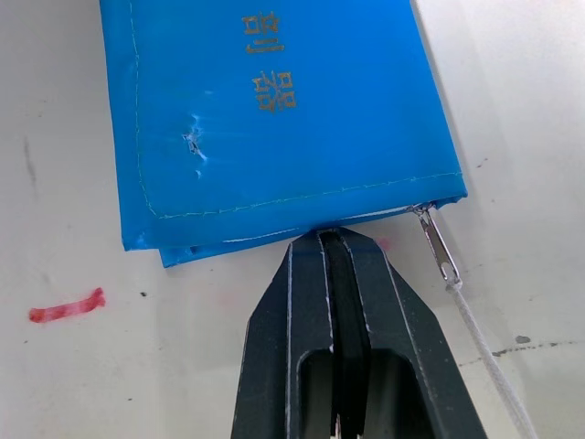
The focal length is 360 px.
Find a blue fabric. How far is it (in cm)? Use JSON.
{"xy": [291, 121], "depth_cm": 9.2}
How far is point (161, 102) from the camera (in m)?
0.091
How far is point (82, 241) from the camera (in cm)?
9.9
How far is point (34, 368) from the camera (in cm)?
9.3
